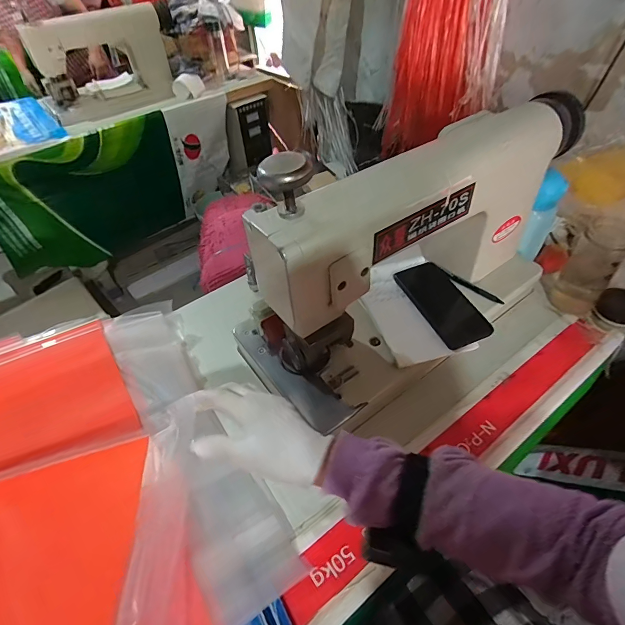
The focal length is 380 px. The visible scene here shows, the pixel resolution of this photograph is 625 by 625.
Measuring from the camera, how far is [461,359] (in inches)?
22.53

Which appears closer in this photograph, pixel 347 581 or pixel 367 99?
pixel 347 581

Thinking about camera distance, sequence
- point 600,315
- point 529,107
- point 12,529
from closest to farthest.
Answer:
1. point 12,529
2. point 529,107
3. point 600,315

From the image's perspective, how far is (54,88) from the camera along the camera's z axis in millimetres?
1329

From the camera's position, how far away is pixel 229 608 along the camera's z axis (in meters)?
0.386

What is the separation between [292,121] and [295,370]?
5.726ft

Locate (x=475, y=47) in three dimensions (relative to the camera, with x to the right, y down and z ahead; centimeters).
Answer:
(39.6, -64.5, 92.4)

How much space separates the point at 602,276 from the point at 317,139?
1371mm

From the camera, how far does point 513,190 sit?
63.1 centimetres

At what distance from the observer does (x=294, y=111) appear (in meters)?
1.878

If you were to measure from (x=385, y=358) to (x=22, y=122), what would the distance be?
153.3cm

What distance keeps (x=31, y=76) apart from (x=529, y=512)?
2601 mm

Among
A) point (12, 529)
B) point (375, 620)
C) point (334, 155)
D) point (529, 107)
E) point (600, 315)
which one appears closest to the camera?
point (12, 529)

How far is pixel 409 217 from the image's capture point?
1.412 ft

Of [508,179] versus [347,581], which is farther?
[508,179]

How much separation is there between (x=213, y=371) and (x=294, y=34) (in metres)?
1.360

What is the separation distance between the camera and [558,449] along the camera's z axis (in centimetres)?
102.3

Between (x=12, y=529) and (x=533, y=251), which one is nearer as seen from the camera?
(x=12, y=529)

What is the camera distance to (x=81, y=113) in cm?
134.5

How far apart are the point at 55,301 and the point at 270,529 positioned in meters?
1.366

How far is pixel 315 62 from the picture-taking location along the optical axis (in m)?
1.396

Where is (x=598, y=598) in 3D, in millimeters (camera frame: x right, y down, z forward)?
(192, 192, 254)

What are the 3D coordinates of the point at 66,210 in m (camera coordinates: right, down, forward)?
(-0.948, -0.391, 1.458)
